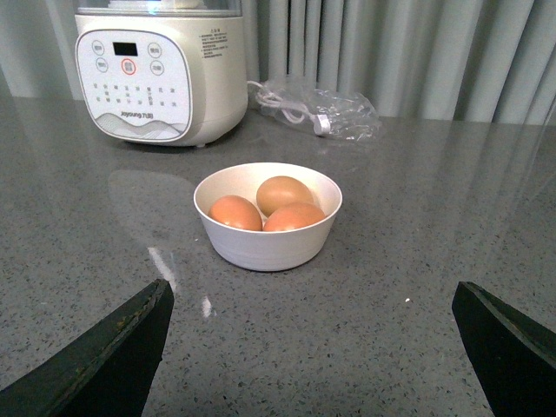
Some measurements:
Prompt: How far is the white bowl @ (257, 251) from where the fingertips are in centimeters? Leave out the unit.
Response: 14.8

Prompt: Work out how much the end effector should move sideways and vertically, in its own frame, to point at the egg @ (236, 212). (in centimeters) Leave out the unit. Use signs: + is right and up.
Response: -4.1, -6.4

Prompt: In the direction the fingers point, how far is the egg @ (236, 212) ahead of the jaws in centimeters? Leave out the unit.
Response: 15.5

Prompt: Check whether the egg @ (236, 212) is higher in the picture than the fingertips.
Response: yes

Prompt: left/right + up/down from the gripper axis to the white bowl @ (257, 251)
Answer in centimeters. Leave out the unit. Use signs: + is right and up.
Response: -2.4, -7.8

